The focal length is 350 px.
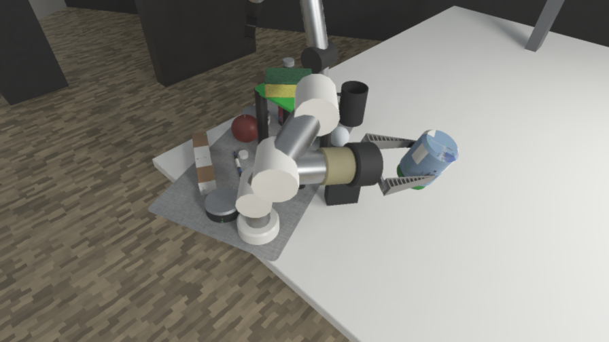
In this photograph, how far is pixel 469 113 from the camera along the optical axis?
1132mm

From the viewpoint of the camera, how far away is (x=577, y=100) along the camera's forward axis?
3.985 feet

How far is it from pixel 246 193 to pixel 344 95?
1.612 ft

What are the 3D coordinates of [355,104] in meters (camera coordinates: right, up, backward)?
(0.147, 0.191, -0.999)

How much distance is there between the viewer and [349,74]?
1.296 metres

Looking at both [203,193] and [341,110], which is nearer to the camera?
[203,193]

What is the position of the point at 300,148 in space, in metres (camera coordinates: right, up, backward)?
(-0.005, 0.033, -0.514)

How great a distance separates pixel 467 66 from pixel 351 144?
106.0cm

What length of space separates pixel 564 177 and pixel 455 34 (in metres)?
0.956

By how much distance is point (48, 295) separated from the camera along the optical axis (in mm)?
1313

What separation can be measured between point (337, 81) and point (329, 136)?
0.493m

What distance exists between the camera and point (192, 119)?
2168 millimetres

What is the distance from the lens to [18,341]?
1190 millimetres

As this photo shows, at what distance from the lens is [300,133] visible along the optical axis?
513 millimetres

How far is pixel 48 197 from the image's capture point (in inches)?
65.66

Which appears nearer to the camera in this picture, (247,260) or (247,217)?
(247,217)
